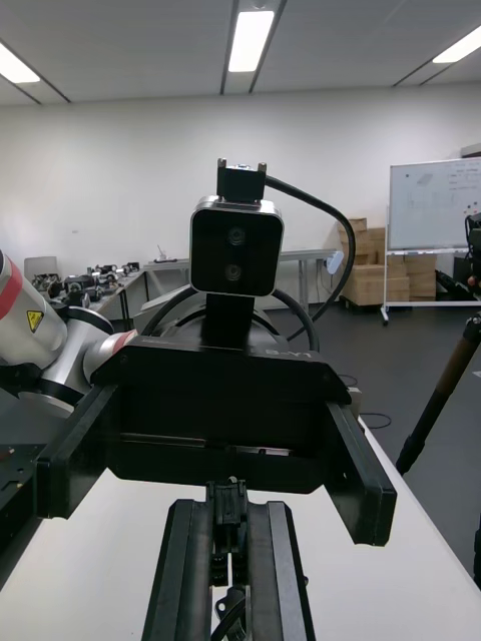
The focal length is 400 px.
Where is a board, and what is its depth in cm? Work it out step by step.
Position in the image: (423, 205)
Endpoints: (434, 162), (434, 248)
Apparent span = 248 - 162 = 86 px
True span ≈ 90.3 cm
Distance = focal length * true span / apparent span = 400 * 90.3 / 86 = 420.0 cm
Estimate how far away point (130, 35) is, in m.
3.17
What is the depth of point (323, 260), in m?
5.23
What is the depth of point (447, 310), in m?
4.79
